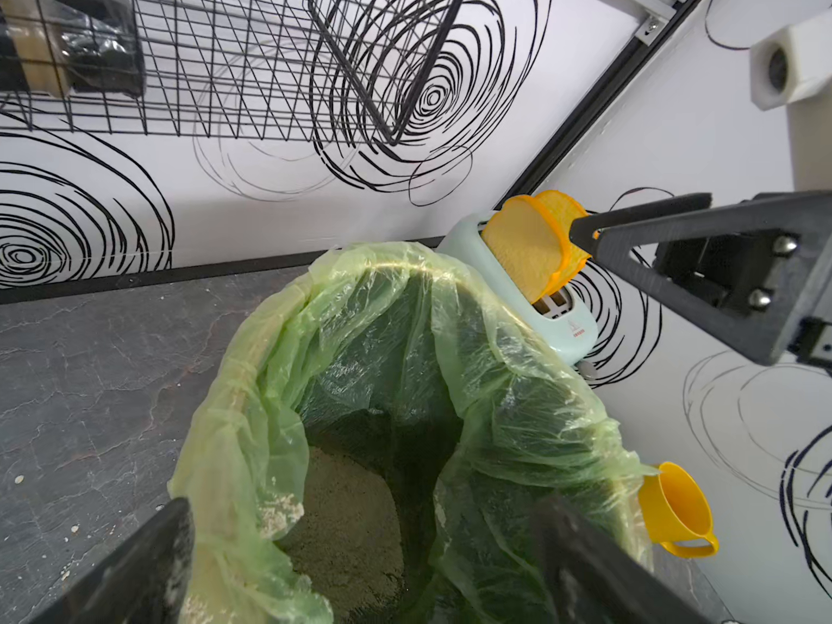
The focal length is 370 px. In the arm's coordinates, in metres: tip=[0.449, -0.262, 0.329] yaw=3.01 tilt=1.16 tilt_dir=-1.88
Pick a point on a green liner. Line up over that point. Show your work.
Green liner: pixel (354, 322)
Spot straight below the gripper: (228, 573)
Offset right in the picture ≈ 0.029 m
Offset up in the picture ≈ 0.117 m
Picture right, in the arm's axes = (cos(yaw), sin(yaw)) = (cos(3.01), sin(3.01)) = (-0.991, 0.131)
Picture up, in the arm's axes = (-sin(yaw), cos(yaw)) = (-0.131, -0.991)
Move = offset right · picture right + offset up · picture up = 0.029 · (-0.991, 0.131) + 0.117 · (-0.131, -0.991) = (-0.044, -0.112) m
New position = tip + move = (0.449, -0.262) + (-0.044, -0.112) = (0.405, -0.374) m
Distance to move = √((-0.044)² + (-0.112)²) = 0.120 m
Lined up before moving (within 0.02 m)? 0.120 ≥ 0.02, so no
